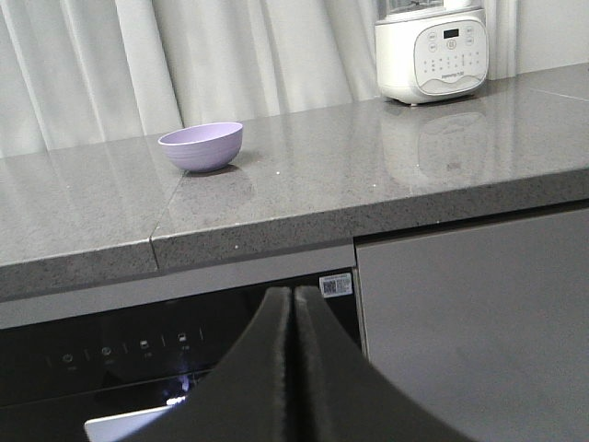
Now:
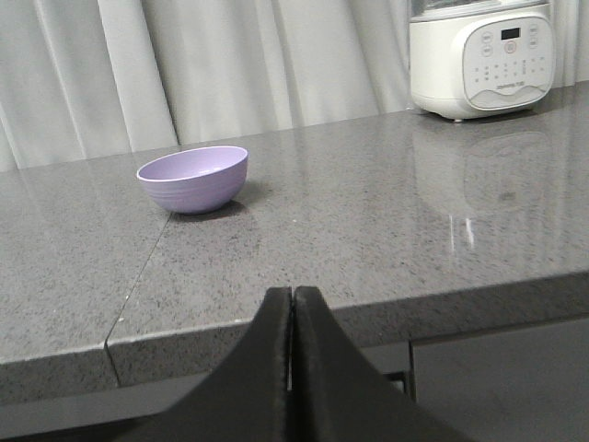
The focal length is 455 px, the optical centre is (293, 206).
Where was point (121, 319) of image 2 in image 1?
[158, 227]
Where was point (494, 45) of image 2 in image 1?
[438, 43]
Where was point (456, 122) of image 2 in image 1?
[412, 106]
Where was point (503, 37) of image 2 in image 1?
[445, 36]
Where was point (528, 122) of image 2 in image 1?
[467, 105]
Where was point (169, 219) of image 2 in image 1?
[183, 176]
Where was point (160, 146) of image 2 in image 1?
[168, 130]
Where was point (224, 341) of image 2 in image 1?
[228, 237]
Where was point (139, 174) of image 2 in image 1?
[160, 141]
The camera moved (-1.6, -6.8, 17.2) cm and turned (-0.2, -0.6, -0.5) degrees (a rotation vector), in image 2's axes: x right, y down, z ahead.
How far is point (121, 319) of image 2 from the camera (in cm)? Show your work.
In image 1: (158, 227)
Lens distortion: small
Without the rotation = (158, 227) rotated by (0.2, 0.6, 0.5) degrees = (163, 224)
Shift in y = 224 − 319 = -95 px
Pixels from centre = 224 − 206 = 18 px
Depth = (focal length × move down − pixels from centre × move ahead) / shift = (455 × (-6.8) − 18 × 17.2) / (-95) = (-3094 − 309.6) / (-95) = -3403.6 / (-95) = 35.8 cm
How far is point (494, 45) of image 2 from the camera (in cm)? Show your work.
In image 1: (438, 43)
Lens distortion: small
Without the rotation = (438, 43) rotated by (0.2, 0.6, 0.5) degrees = (445, 42)
Shift in x = 445 − 494 = -49 px
Pixels from centre = 445 − 293 = 152 px
Depth = (focal length × move right − pixels from centre × move ahead) / shift = (455 × (-1.6) − 152 × 17.2) / (-49) = (-728 − 2614.4) / (-49) = -3342.4 / (-49) = 68.2 cm
